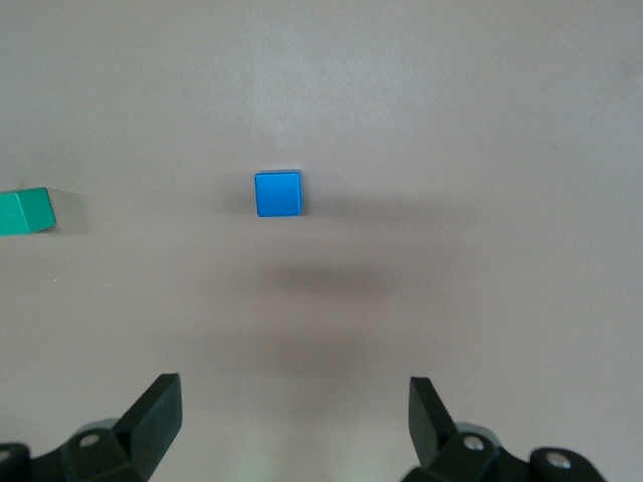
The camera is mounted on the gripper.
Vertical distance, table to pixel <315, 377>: 0 inches
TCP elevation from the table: 14 inches
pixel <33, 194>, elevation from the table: 1 inch
